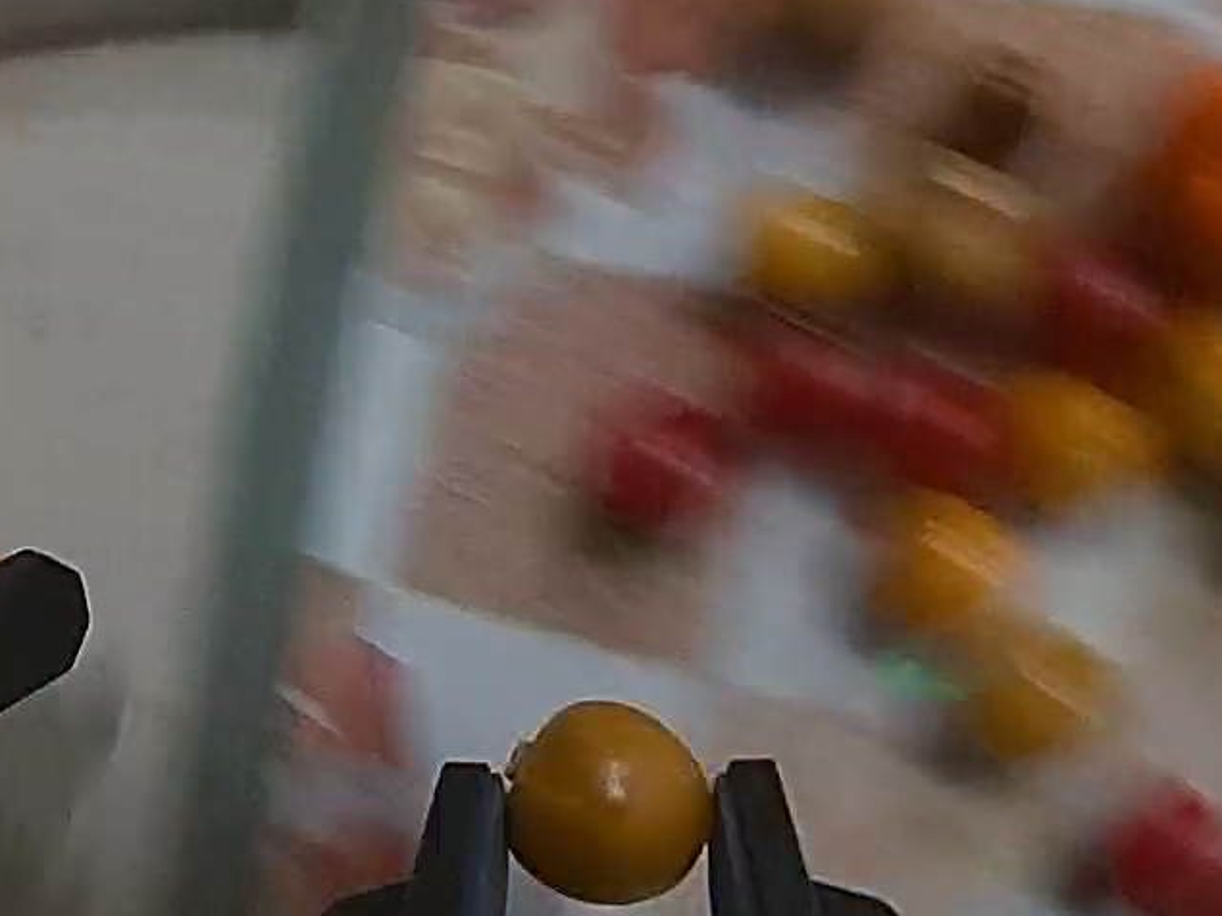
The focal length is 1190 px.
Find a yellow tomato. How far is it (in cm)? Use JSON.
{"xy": [612, 801], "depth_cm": 11.2}
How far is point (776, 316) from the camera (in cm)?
18.4
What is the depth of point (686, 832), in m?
0.114
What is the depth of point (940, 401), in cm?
16.8
